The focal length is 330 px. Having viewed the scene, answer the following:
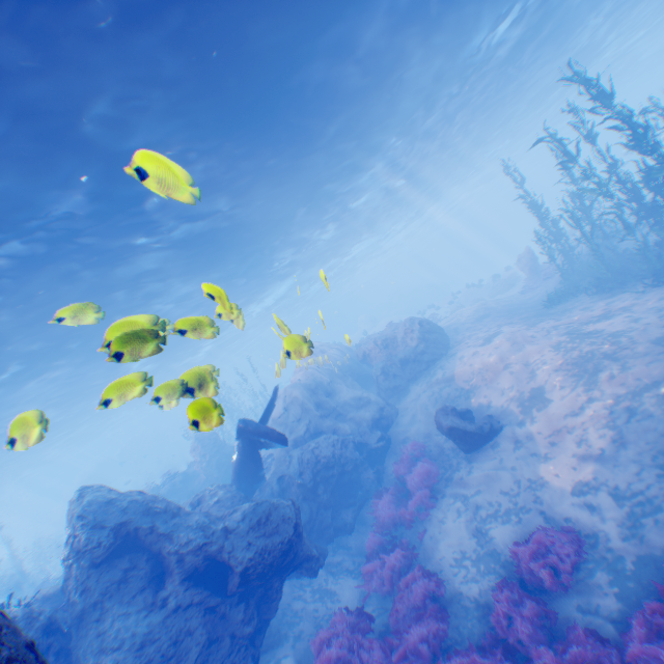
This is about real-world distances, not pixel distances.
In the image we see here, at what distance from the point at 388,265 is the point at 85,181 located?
69.7 metres

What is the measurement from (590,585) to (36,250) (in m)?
17.7

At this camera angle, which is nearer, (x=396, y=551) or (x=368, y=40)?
(x=396, y=551)

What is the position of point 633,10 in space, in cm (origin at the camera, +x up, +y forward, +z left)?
(2228, 2303, -2091)

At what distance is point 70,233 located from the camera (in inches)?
447

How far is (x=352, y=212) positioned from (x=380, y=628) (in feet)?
82.5

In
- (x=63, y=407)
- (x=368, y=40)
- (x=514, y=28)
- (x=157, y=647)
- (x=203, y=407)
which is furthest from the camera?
(x=63, y=407)

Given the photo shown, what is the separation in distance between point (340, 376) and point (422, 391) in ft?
17.2

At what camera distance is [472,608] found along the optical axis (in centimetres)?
782

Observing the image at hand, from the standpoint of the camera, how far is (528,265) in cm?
2484

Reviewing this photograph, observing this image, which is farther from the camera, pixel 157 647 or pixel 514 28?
pixel 514 28

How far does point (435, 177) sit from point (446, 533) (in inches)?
1226

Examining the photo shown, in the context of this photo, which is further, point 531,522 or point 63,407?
point 63,407

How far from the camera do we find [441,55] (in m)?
14.6

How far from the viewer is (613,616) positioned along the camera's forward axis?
6.09 metres

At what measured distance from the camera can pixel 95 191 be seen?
1040 cm

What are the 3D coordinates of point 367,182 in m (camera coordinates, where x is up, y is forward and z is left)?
(10.35, 22.92, -2.47)

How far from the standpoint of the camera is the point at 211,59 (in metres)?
8.76

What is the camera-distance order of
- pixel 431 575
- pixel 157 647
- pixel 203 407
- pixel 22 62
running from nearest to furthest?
pixel 203 407
pixel 22 62
pixel 157 647
pixel 431 575

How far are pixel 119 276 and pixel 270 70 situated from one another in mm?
11085

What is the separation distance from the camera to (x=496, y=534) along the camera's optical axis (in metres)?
8.88

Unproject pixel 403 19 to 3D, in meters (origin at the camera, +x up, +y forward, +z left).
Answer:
(10.73, 11.39, -2.44)

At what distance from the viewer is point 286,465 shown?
535 inches
